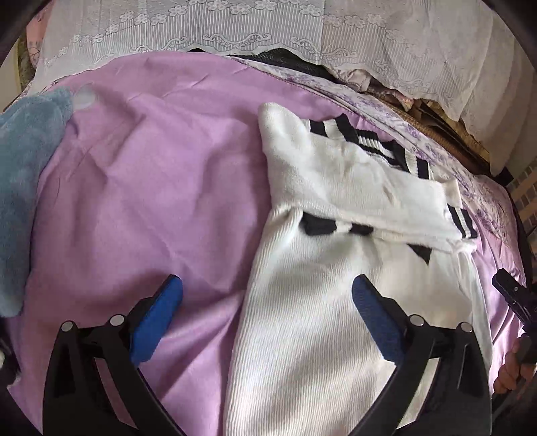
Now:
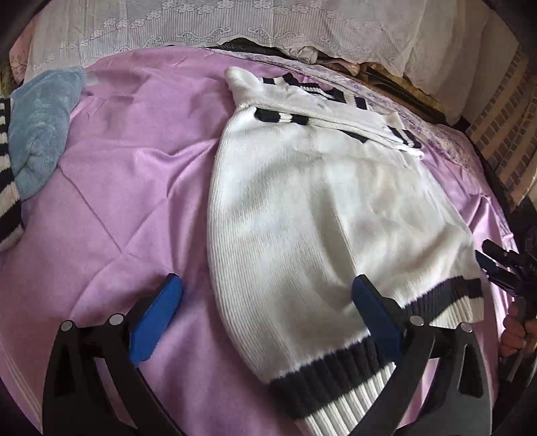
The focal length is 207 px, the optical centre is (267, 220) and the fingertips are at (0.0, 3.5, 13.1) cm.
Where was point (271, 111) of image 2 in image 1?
[324, 219]
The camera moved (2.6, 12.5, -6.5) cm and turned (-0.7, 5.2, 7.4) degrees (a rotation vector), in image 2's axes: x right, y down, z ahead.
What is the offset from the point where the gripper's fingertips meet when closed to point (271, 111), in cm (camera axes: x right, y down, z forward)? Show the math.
In image 1: (324, 219)
Lens distortion: too large to triangulate
Depth ~ 22.6 cm
Right of the camera ~ 0.5 cm
Down from the camera ~ -13.2 cm
From the fingertips = (right, down, depth) - fingertips = (0.5, -13.2, 22.6) - (0.0, 3.5, 13.1) = (0.5, -16.7, 9.5) cm
Between the fingers? no
